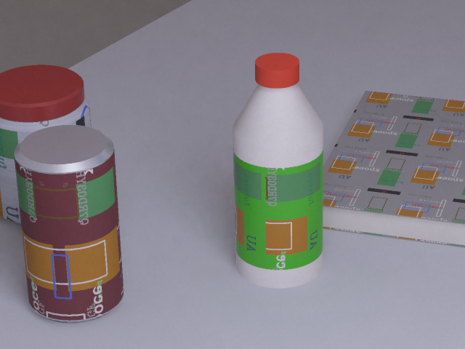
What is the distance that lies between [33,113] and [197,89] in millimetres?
287

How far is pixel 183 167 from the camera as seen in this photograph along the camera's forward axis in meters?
1.26

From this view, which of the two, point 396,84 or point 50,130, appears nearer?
point 50,130

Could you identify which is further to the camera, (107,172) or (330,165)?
(330,165)

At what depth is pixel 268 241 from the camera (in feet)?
3.55

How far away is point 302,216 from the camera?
1076 mm

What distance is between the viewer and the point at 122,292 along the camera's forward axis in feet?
3.55

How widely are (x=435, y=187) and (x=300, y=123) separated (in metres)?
0.17

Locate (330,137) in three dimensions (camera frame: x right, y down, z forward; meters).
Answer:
(0.082, -0.031, 1.304)

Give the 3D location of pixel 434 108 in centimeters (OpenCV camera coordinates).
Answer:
(16.8, -5.5, 130.2)

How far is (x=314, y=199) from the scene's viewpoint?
42.46 inches

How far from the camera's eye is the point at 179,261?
44.65 inches

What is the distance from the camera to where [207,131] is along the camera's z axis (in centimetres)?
132.1

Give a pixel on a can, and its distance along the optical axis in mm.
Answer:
(70,222), 1024 mm

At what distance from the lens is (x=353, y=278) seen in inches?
43.59

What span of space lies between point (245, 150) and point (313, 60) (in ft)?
1.32

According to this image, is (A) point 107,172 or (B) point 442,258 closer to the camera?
(A) point 107,172

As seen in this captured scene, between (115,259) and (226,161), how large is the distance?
0.767 feet
